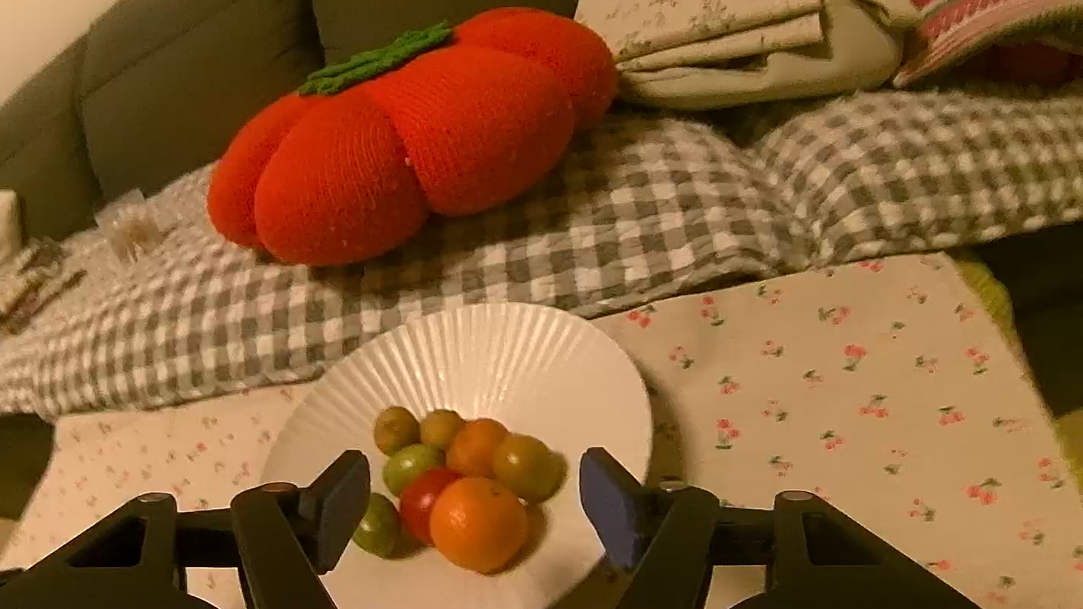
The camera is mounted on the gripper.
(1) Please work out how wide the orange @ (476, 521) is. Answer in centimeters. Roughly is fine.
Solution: Close to 4 cm.
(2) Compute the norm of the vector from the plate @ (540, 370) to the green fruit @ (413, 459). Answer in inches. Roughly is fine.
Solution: That's roughly 3 in.
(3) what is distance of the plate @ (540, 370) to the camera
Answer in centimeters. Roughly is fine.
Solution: 32 cm.
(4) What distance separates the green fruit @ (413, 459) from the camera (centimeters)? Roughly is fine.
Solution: Looks like 29 cm.
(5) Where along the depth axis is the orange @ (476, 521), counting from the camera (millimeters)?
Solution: Roughly 226 mm from the viewpoint.
